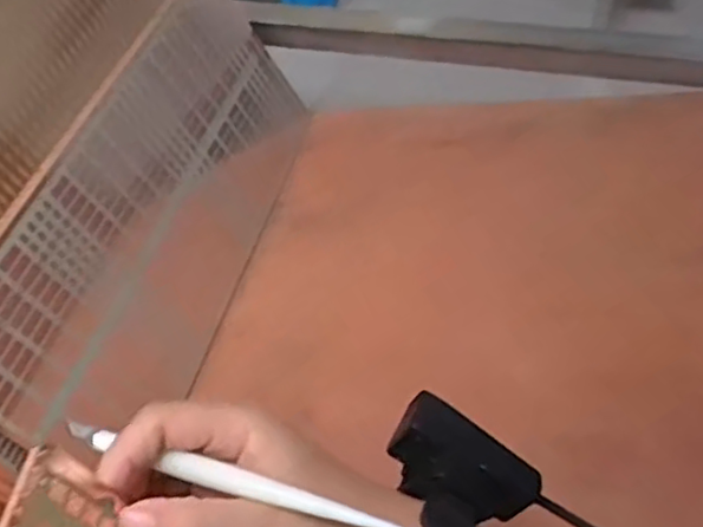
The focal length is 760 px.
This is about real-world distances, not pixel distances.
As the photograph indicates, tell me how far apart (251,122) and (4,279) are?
0.372m

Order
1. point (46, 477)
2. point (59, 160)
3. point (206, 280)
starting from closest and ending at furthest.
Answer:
1. point (46, 477)
2. point (59, 160)
3. point (206, 280)

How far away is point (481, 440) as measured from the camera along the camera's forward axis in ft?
1.237

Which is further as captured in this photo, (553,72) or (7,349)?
(553,72)

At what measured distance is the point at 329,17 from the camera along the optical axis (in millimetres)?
1069

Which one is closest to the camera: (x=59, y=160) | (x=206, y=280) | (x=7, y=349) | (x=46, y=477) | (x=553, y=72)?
(x=46, y=477)

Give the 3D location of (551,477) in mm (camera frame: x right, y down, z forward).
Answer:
(163, 174, 633)

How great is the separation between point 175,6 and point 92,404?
42.4cm

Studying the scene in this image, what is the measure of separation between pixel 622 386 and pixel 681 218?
0.682ft

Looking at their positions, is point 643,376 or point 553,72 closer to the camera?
point 643,376

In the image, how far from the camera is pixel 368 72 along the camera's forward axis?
4.099 ft

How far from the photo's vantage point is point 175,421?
0.315 m

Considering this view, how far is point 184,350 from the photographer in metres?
0.757

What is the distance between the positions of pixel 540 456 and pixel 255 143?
1.583 feet

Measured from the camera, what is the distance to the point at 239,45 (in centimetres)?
90.1

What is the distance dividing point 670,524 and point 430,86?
0.750m

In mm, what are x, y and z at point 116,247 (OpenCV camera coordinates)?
(-219, -15, 713)

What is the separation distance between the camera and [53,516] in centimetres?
26.0

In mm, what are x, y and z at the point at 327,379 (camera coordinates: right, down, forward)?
(-23, 111, 738)

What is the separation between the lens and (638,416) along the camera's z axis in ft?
2.013

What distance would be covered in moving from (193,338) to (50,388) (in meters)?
0.160

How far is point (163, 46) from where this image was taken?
79.1 centimetres

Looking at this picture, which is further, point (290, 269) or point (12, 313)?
point (290, 269)
